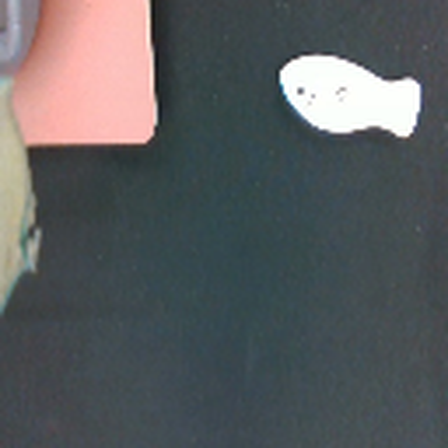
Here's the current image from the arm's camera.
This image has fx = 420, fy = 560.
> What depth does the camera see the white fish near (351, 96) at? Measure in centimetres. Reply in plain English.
From where the picture was taken, the white fish near (351, 96) is about 28.6 centimetres away.
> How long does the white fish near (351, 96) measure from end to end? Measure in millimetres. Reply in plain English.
Along its longest axis, the white fish near (351, 96) measures 91 millimetres.
